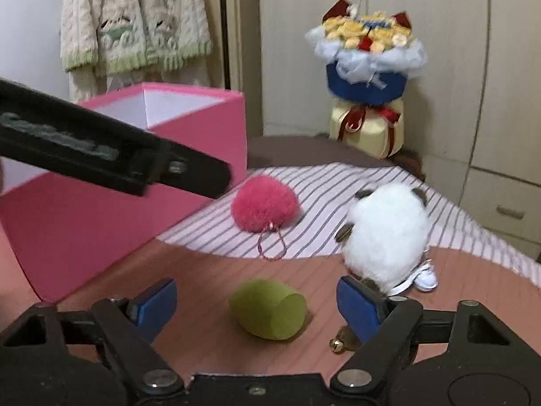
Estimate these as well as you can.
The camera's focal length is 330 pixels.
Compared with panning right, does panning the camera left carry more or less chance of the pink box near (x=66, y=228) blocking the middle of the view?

More

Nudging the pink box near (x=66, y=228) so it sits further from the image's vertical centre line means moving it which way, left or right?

Left

